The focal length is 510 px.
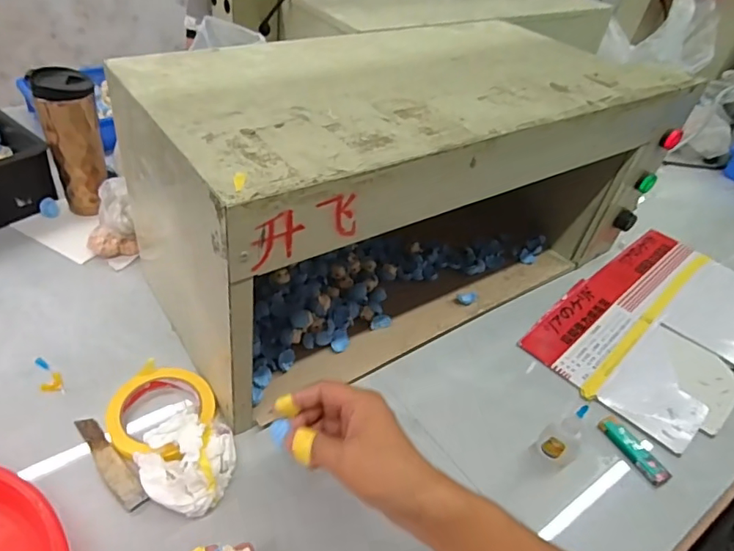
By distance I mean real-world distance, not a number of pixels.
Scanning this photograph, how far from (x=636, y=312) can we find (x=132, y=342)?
26.18 inches

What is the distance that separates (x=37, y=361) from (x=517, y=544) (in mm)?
511

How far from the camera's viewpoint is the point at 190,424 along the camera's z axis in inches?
18.68

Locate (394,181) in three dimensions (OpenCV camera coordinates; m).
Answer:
(0.021, -0.077, 0.423)

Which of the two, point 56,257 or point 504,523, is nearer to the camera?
point 504,523

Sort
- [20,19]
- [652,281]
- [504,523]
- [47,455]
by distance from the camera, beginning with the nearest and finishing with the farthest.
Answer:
[504,523], [47,455], [652,281], [20,19]

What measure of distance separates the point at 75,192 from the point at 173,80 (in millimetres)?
348

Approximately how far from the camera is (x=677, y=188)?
1.106 metres

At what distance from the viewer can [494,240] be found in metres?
0.803

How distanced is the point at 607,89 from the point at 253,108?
1.332 feet

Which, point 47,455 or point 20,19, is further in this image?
point 20,19

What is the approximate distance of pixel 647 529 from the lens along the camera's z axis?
1.692 ft

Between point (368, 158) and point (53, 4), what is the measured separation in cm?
192.5

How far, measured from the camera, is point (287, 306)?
0.603 metres

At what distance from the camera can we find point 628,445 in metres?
0.567

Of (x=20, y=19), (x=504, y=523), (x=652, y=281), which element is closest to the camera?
(x=504, y=523)

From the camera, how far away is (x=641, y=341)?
2.240 ft

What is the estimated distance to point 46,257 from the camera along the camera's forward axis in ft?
2.154

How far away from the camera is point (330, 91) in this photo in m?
0.500

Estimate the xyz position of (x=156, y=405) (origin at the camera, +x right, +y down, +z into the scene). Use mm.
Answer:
(-222, 136, 518)

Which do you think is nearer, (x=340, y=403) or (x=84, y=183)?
(x=340, y=403)

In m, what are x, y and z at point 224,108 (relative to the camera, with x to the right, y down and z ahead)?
(-0.126, -0.146, 0.441)

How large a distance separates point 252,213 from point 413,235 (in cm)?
45.3
